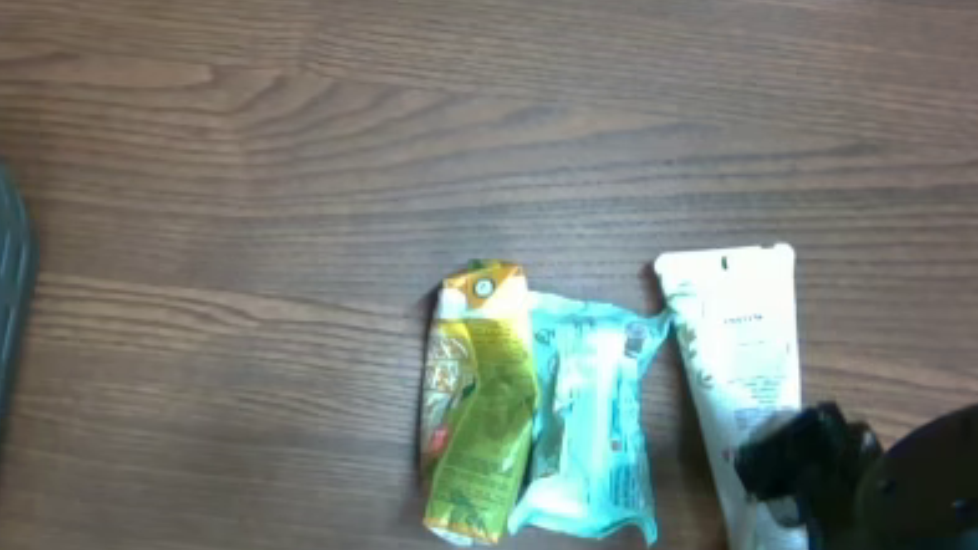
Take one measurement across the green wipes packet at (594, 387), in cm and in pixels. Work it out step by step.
Actual span: about 12.0 cm
Endpoints: (581, 535), (602, 304)
Apparent span = sqrt((602 - 581)^2 + (535 - 304)^2) = 232 px
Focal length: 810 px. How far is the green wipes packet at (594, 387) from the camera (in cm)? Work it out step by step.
Depth = focal length * actual span / apparent span = 810 * 12.0 / 232 = 41.9 cm
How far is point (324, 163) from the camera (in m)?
0.440
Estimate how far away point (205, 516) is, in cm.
43.0
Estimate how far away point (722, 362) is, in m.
0.404
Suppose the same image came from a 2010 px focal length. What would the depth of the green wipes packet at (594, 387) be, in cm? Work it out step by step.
Depth = focal length * actual span / apparent span = 2010 * 12.0 / 232 = 104.0 cm
